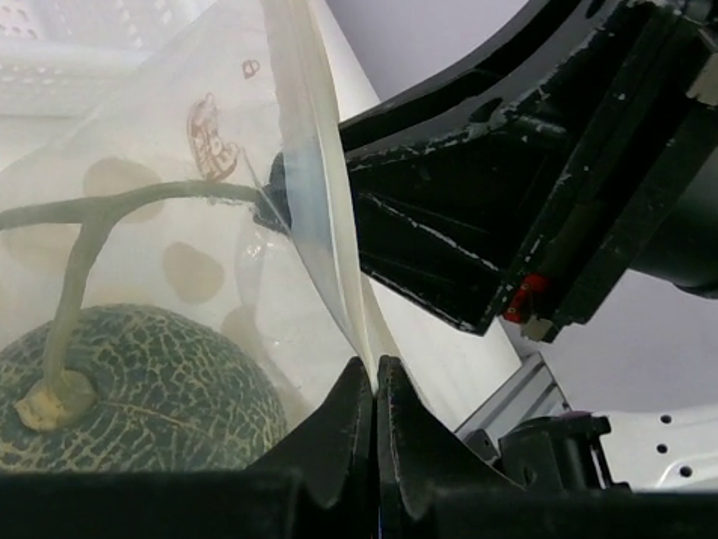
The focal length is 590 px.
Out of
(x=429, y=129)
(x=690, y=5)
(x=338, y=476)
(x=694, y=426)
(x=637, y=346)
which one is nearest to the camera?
(x=338, y=476)

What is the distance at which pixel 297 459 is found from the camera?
0.083 m

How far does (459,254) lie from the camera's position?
16.8cm

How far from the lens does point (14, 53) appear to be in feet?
0.886

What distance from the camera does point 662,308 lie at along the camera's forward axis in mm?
642

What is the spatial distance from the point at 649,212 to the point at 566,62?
41 mm

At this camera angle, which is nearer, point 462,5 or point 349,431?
point 349,431

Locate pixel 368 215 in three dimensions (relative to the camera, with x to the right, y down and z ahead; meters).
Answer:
(0.003, -0.015, 0.171)

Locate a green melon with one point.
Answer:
(107,403)

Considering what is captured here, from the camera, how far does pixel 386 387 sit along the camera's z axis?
0.119m

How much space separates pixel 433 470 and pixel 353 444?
15mm

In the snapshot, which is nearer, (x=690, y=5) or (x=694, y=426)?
(x=690, y=5)

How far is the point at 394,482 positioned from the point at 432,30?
72.3 centimetres

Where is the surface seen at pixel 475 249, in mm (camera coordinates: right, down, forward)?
(33, -5, 165)

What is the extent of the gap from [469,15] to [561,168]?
0.617m

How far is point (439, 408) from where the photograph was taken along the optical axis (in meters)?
0.545

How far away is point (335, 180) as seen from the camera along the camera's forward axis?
160 millimetres

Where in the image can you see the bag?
(236, 144)

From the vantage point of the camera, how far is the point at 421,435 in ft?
0.302
